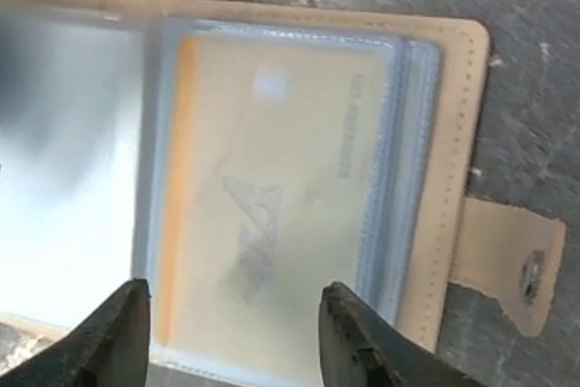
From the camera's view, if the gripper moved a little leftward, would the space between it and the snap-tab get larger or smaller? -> larger
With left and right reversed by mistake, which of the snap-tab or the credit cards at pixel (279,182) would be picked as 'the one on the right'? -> the credit cards
